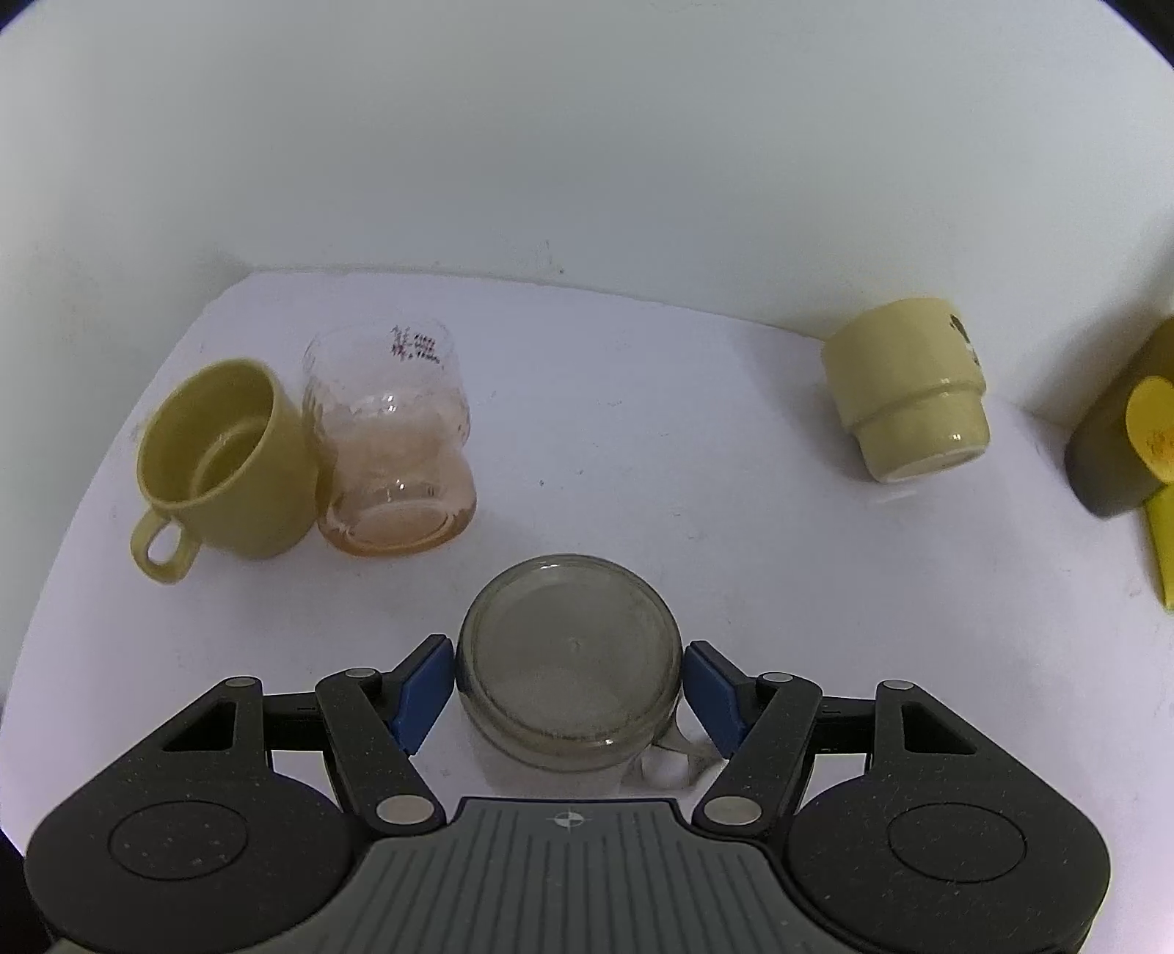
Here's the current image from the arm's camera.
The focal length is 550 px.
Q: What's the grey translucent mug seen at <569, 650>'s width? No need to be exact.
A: 55 mm
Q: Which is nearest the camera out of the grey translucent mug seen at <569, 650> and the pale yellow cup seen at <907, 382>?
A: the grey translucent mug
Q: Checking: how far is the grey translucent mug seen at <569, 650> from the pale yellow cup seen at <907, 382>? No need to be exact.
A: 209 mm
